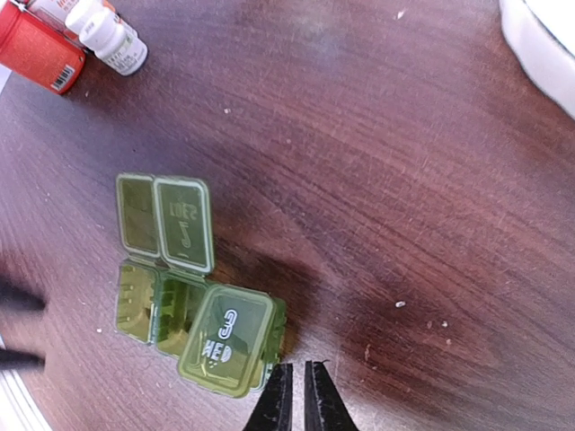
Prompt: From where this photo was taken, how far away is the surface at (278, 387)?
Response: Approx. 76mm

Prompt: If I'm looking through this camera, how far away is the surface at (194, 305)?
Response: Approx. 135mm

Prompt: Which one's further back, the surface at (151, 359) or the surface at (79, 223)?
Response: The surface at (79, 223)

